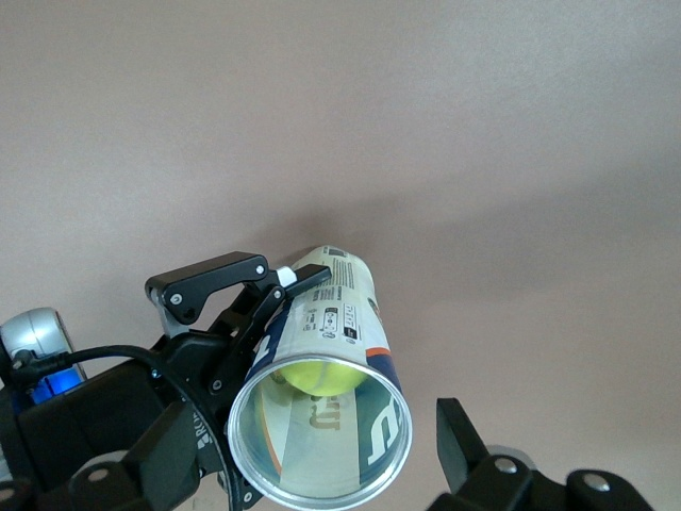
[request] distance left right from fingers to the can at <341, 309>?
[reply] Right 1.0cm
[request] How much space is there between your fingertips and the yellow tennis ball at <319, 376>?
[reply] 8.7cm
[request] Along the approach vector, what's the offset from the TCP to the can at <341, 309>?
[reply] 8.2cm
